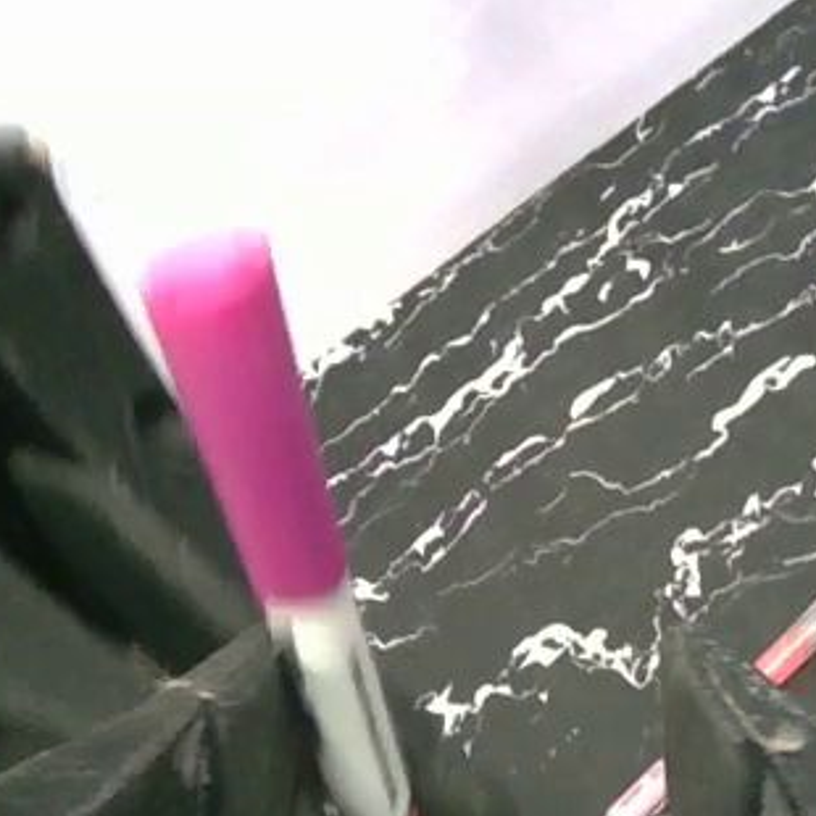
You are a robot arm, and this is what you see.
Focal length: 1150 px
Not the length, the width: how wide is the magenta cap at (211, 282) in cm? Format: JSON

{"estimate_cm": 1.1}

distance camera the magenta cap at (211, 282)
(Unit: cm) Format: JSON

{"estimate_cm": 9.9}

